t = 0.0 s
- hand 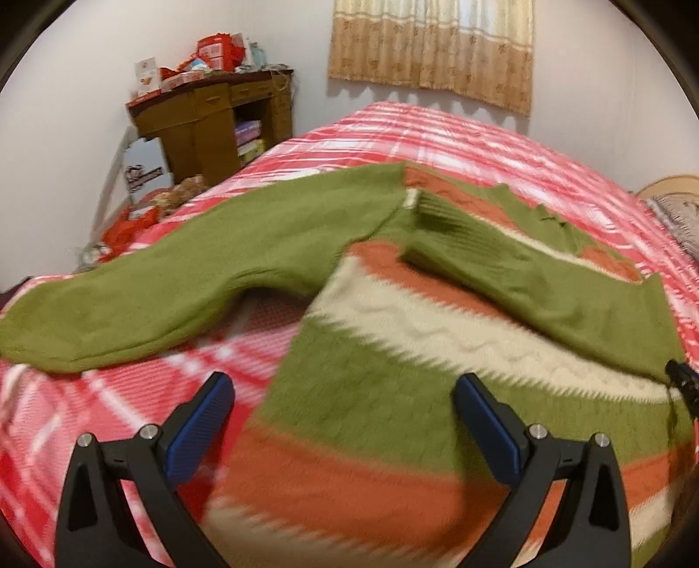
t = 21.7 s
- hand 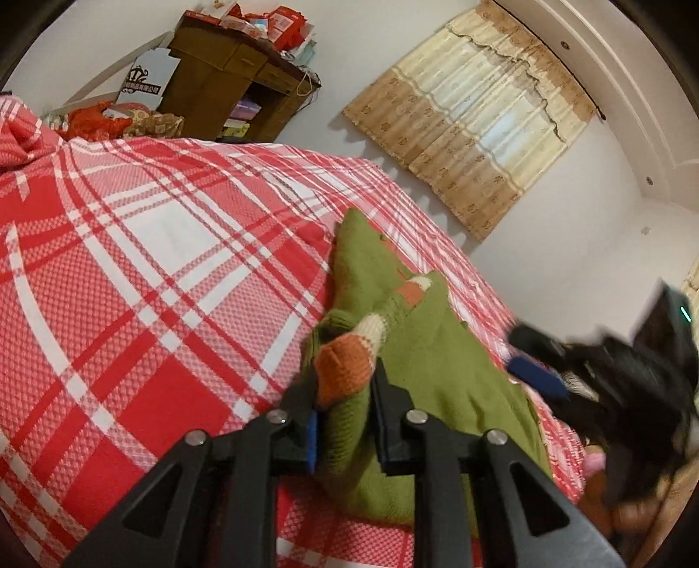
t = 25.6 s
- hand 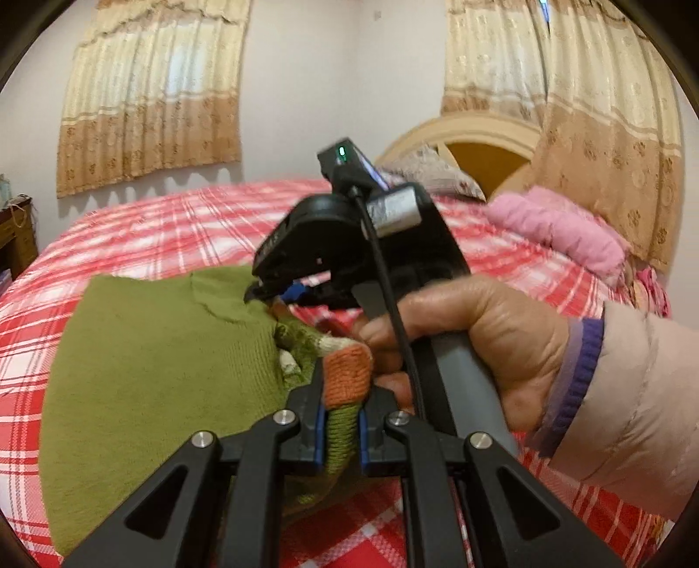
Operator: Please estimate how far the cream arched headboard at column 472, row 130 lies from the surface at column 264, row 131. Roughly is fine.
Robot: 1519 mm.
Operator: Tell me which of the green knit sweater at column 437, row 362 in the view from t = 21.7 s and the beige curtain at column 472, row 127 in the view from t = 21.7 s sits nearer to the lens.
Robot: The green knit sweater.
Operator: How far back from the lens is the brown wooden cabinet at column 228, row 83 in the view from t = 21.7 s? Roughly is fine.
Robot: 940 mm.
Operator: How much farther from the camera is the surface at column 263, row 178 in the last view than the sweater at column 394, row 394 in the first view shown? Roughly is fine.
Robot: 1841 mm.
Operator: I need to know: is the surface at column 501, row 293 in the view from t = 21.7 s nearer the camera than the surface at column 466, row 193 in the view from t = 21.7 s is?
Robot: No.
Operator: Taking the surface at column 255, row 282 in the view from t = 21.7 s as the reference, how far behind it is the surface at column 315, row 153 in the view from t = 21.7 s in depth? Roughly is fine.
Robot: 350 mm.
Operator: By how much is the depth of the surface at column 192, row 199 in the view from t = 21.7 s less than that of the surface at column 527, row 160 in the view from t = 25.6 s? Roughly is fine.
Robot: 801 mm.
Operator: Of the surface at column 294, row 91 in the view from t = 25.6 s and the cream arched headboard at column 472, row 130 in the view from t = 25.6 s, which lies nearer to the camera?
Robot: The cream arched headboard at column 472, row 130 in the view from t = 25.6 s.
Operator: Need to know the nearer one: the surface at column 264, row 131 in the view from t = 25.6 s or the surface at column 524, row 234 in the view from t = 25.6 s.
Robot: The surface at column 524, row 234 in the view from t = 25.6 s.
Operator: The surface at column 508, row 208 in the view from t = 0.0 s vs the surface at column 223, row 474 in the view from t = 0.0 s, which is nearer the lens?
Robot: The surface at column 223, row 474 in the view from t = 0.0 s.
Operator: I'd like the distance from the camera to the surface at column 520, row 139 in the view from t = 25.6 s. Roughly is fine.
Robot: 939 mm.
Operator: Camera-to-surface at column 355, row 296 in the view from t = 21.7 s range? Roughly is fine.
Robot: 158 mm.
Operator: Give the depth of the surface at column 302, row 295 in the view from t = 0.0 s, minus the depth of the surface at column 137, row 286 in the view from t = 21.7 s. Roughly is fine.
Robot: 42 mm.
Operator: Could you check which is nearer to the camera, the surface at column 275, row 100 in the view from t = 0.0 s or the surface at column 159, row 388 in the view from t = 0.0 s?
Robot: The surface at column 159, row 388 in the view from t = 0.0 s.
